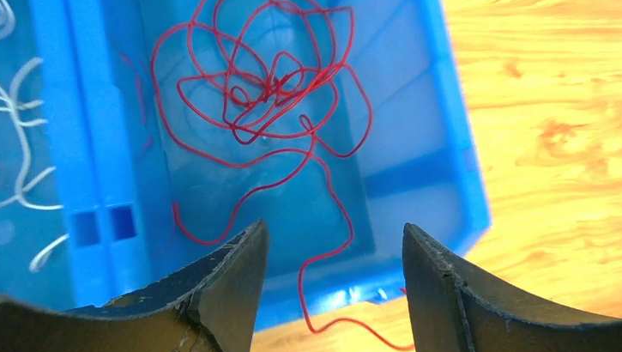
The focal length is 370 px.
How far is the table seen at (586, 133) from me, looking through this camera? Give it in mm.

331 mm

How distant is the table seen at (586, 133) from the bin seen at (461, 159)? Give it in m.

0.259 m

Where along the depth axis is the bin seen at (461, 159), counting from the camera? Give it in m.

0.162 m

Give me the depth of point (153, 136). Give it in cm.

20.8 cm

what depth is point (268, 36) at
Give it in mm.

264 mm

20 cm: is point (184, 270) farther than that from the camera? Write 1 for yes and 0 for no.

0

